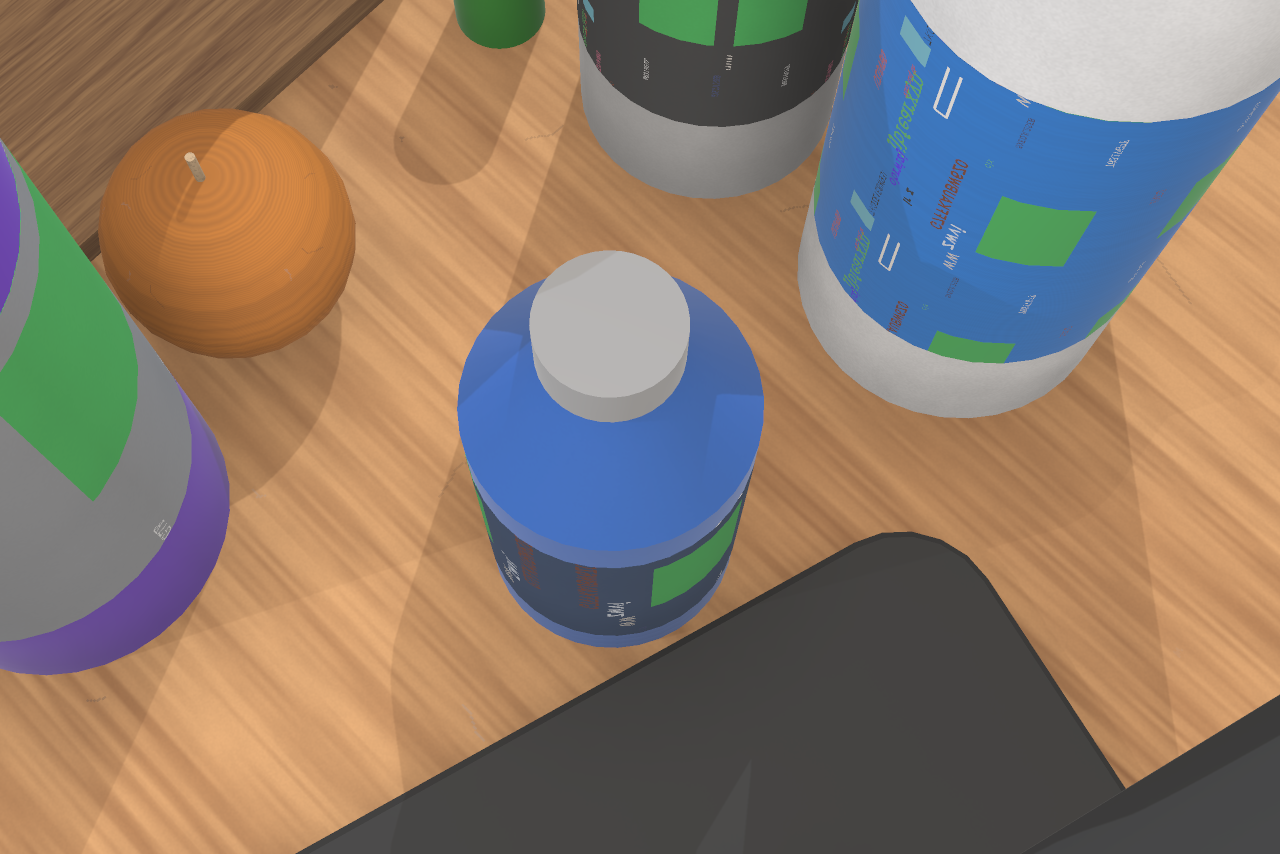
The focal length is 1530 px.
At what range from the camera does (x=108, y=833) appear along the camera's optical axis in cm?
38.5

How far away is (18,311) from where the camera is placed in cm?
27.1

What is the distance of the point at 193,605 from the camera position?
1.330ft

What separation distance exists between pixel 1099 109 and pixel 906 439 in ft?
0.52

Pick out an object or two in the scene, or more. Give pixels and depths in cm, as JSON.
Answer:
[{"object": "bottle", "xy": [611, 446], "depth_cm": 29.9}]

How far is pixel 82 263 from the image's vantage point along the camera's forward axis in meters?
0.31

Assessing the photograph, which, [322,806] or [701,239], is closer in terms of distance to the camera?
[322,806]

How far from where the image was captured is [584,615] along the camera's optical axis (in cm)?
37.1

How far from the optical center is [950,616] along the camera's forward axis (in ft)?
1.30

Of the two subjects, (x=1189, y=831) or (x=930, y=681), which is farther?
(x=930, y=681)

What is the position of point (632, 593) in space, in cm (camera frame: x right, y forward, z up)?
(-0.2, 34.9, -3.8)

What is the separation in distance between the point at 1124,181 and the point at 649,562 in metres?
0.12

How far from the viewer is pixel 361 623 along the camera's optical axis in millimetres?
404

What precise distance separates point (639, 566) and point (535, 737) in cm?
7.9

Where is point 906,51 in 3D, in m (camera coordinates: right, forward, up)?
(0.052, 0.300, 0.073)

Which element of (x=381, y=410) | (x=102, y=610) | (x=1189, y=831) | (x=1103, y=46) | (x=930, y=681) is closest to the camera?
(x=1189, y=831)

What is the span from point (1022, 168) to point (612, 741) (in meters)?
0.17

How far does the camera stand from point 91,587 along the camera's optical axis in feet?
1.16
